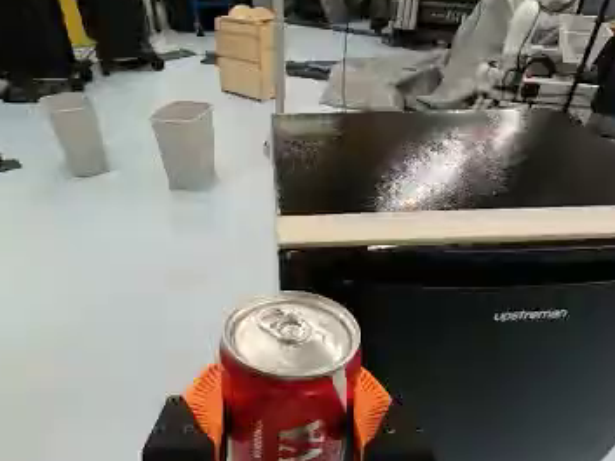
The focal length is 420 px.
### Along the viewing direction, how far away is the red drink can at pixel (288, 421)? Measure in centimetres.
Roughly 16.5 centimetres.

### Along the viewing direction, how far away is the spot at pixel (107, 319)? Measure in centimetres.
Roughly 143.3 centimetres.

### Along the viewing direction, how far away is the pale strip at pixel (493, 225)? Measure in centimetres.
Roughly 41.7 centimetres.

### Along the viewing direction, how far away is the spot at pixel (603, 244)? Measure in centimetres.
Roughly 40.6 centimetres.

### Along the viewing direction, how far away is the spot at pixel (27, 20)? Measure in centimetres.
Roughly 361.2 centimetres.

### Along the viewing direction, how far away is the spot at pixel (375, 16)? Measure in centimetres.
Roughly 667.8 centimetres.

